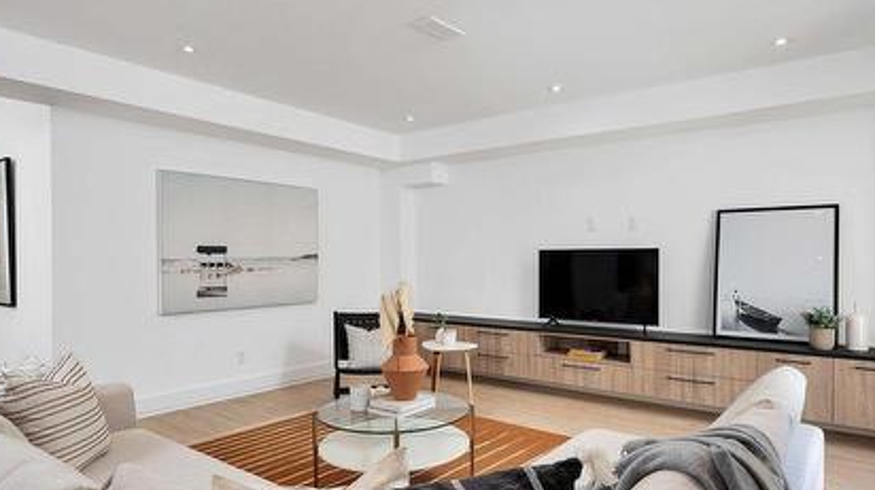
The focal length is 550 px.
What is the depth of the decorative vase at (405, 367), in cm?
298.4
